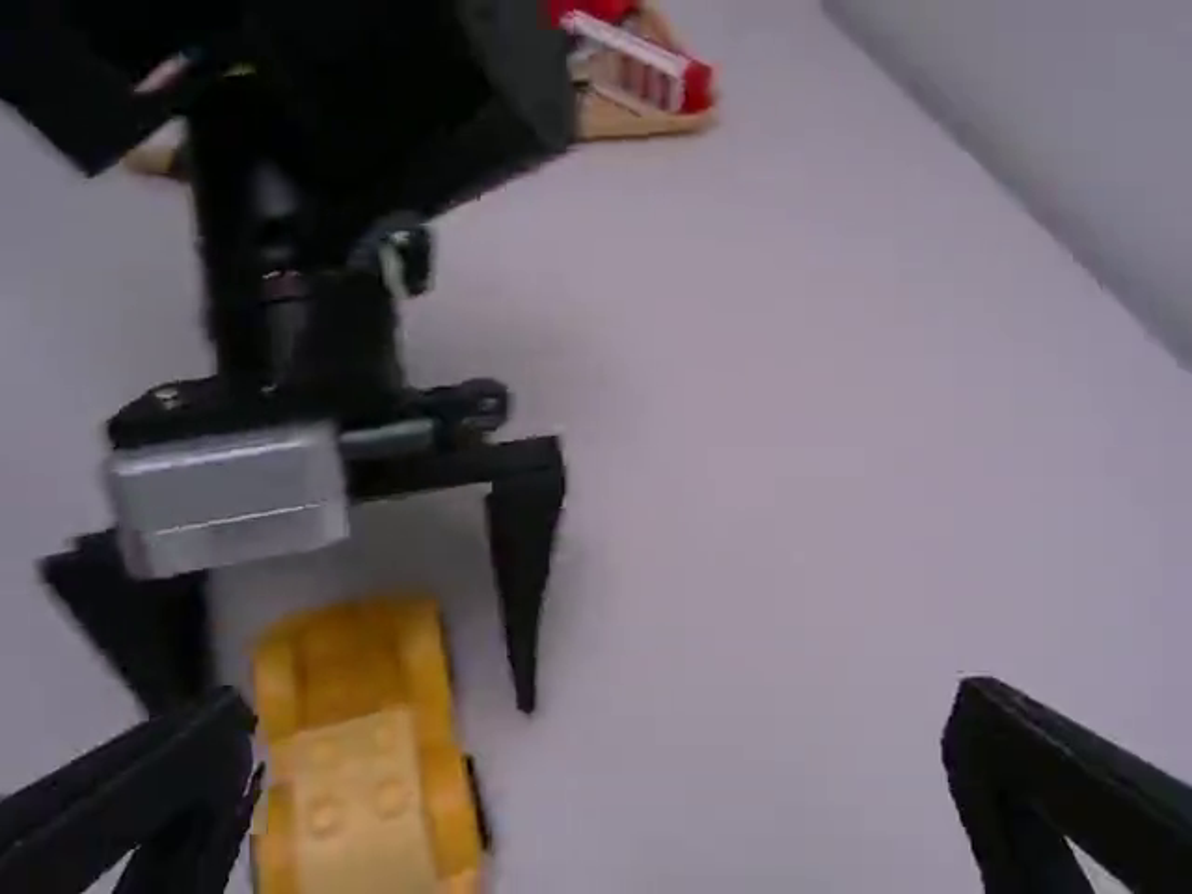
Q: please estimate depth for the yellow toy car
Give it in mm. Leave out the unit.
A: 190
